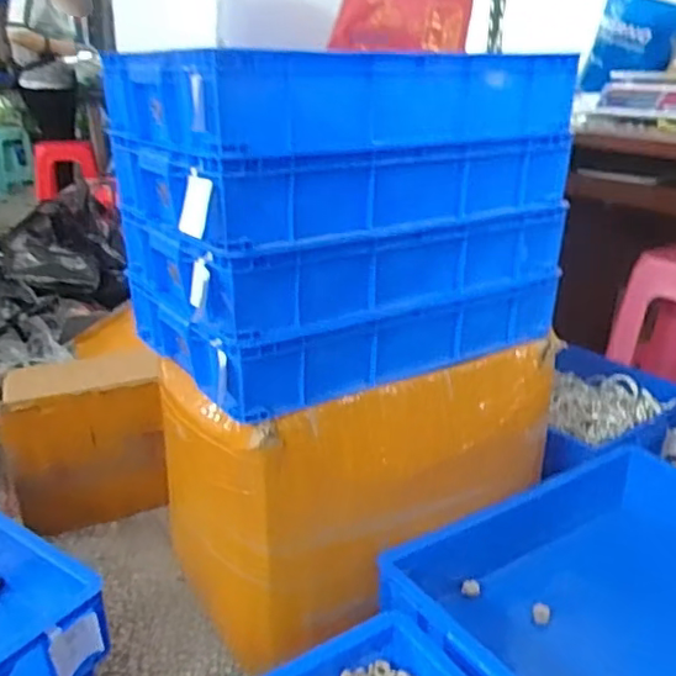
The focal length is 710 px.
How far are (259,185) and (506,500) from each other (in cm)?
63.0

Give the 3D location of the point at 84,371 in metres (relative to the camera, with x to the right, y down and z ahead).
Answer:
(-0.547, 0.073, 1.521)

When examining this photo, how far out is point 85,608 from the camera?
87.4 centimetres

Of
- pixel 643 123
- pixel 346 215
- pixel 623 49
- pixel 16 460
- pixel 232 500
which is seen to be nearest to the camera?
pixel 346 215

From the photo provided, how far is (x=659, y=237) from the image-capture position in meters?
1.697

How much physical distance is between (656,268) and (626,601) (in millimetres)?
738

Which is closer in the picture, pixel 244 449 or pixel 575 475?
pixel 244 449

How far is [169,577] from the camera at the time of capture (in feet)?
4.037

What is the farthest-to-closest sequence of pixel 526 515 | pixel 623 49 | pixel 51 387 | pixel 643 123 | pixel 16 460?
pixel 623 49, pixel 643 123, pixel 51 387, pixel 16 460, pixel 526 515

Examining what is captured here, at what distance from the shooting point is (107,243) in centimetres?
189.6

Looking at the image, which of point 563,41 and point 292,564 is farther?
point 563,41

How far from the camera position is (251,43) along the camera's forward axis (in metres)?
1.194

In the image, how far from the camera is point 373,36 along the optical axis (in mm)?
1082

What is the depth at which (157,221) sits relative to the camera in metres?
0.989

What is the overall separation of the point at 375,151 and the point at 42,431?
2.709 feet

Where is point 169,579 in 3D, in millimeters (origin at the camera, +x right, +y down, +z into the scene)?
(-293, 420, 1229)

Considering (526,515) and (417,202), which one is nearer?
(417,202)

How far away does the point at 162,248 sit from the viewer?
98.4cm

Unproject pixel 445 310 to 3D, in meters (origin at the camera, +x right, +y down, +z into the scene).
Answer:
(0.156, -0.040, 1.022)

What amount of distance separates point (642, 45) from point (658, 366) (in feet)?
2.763

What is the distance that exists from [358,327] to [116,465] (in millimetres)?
692

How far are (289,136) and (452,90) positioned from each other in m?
0.251

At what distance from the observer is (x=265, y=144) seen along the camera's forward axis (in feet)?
2.570
